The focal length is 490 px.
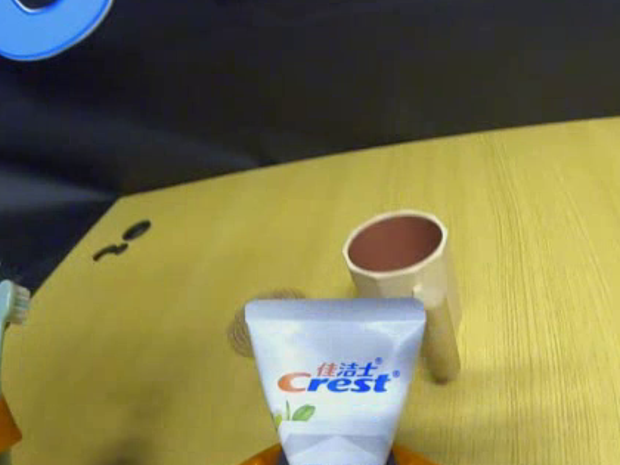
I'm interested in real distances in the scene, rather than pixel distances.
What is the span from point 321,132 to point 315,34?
0.179 meters

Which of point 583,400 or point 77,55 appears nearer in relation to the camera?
point 583,400

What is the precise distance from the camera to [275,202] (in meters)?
0.686

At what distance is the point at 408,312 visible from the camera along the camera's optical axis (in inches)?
4.33

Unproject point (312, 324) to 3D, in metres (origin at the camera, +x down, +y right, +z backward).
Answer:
(0.025, 0.000, -0.111)

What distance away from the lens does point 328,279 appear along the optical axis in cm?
49.3

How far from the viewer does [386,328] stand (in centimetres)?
10.9

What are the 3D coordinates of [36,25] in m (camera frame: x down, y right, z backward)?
(-0.346, -0.408, -0.553)

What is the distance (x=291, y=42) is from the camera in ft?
1.872

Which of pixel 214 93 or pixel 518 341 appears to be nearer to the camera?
pixel 518 341

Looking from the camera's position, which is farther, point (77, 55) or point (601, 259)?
point (77, 55)

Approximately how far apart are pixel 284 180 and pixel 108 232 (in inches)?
14.02

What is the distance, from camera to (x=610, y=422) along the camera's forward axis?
0.242 m

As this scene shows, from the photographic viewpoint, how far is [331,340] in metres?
0.111

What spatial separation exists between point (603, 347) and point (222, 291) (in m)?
0.406

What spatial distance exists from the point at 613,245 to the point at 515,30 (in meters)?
0.326

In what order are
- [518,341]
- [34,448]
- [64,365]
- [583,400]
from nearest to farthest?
[583,400], [518,341], [34,448], [64,365]

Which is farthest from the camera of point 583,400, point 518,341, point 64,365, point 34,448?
point 64,365

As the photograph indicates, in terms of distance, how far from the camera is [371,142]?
2.286 feet

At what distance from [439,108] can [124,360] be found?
546 mm

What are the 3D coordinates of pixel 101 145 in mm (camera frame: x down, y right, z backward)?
(-171, -363, -754)

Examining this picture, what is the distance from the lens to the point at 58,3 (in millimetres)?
527

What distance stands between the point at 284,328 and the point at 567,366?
0.916 ft
